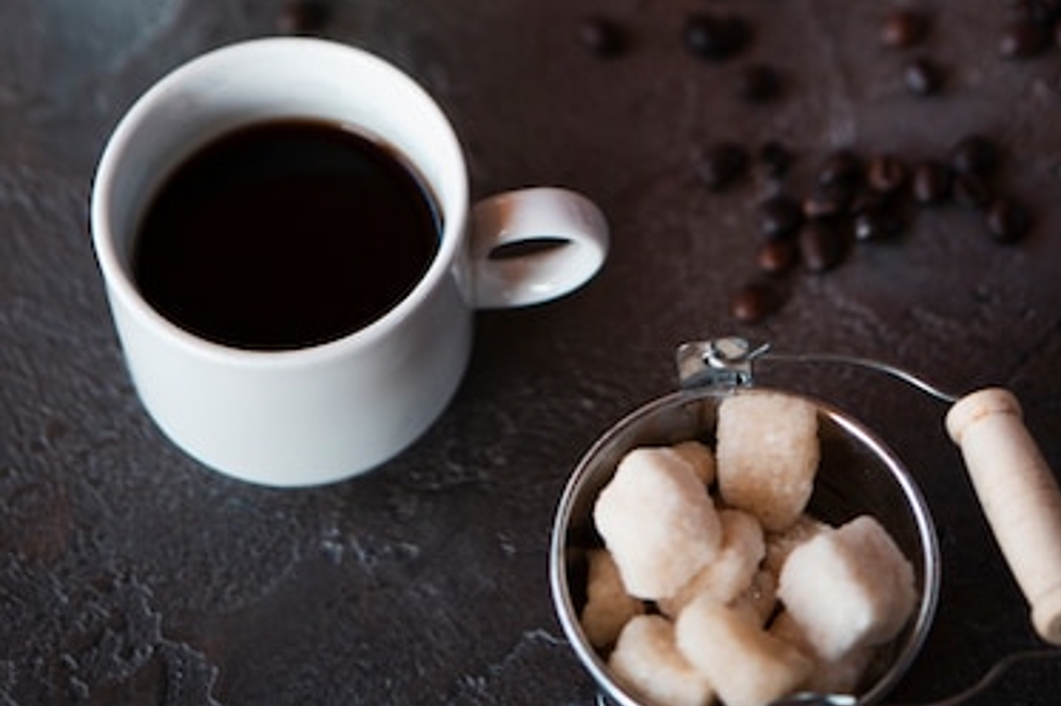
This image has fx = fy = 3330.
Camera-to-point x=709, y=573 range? About 54.1 cm
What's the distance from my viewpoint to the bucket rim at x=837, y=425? About 56.0 cm
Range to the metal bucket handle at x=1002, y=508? About 52.9 cm
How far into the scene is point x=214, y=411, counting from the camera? About 56.6 cm
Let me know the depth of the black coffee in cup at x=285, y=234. About 59.0 cm
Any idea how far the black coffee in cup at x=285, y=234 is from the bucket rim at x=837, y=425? About 10.4 cm
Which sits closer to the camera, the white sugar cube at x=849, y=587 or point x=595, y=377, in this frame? The white sugar cube at x=849, y=587
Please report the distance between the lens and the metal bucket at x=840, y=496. About 56.6 cm
